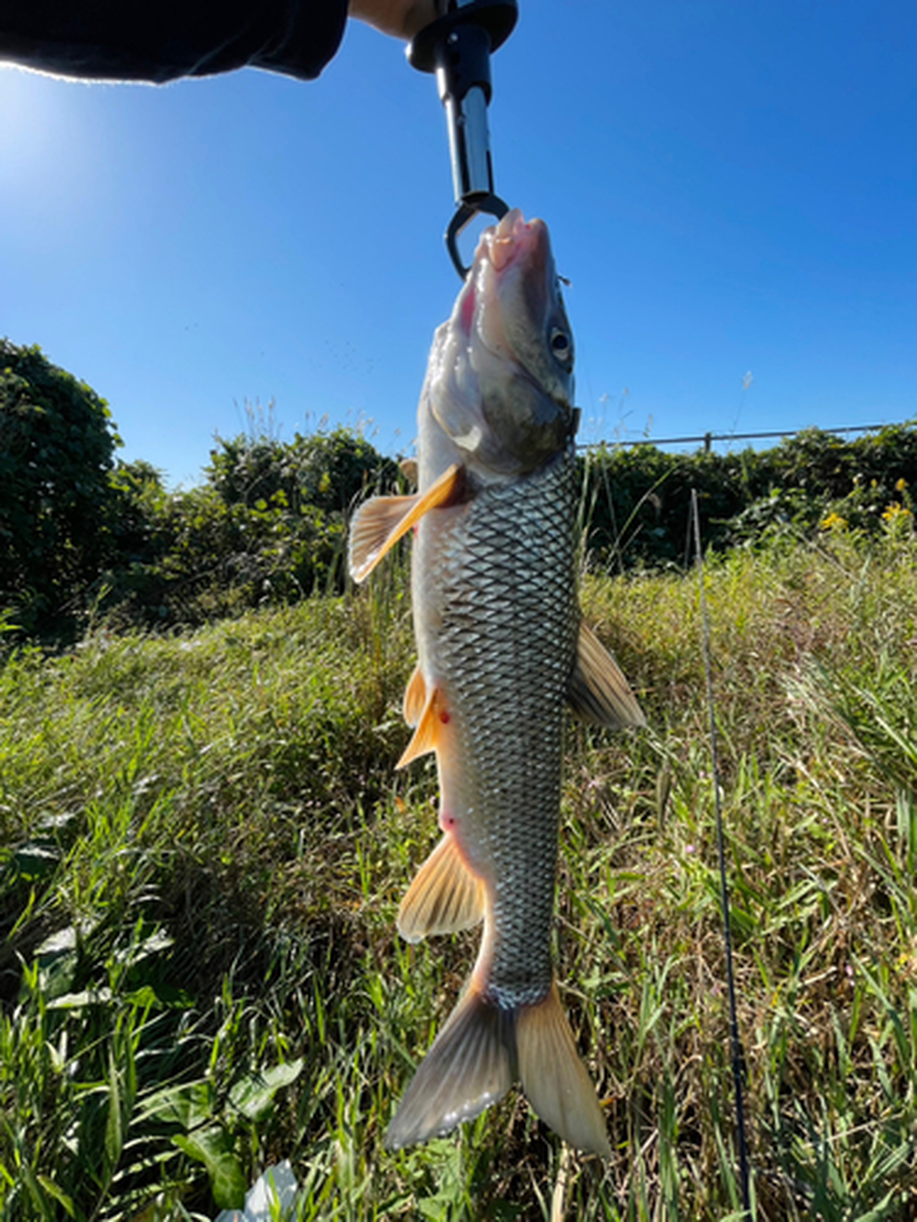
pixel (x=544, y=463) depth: 43.4 centimetres.
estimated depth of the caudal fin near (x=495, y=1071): 39.1 centimetres.
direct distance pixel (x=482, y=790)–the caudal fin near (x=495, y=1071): 14.4 centimetres.
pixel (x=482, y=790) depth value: 41.8 centimetres.
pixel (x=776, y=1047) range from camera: 46.3 centimetres.
